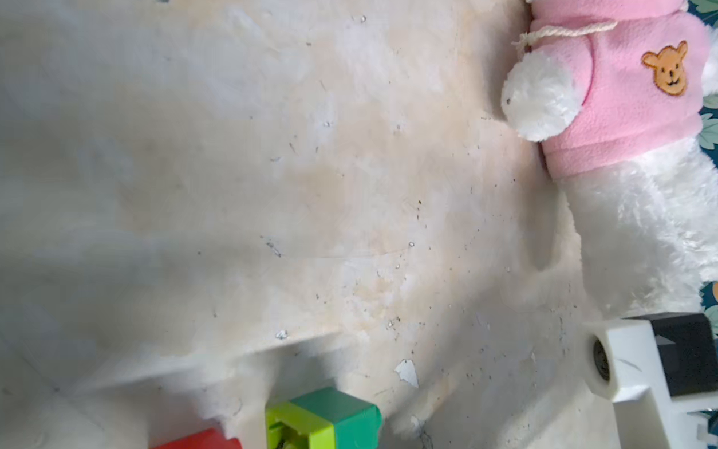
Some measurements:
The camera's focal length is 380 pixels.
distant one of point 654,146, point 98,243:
point 654,146
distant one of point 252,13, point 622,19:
point 622,19
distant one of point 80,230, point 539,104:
point 539,104
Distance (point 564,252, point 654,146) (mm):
110
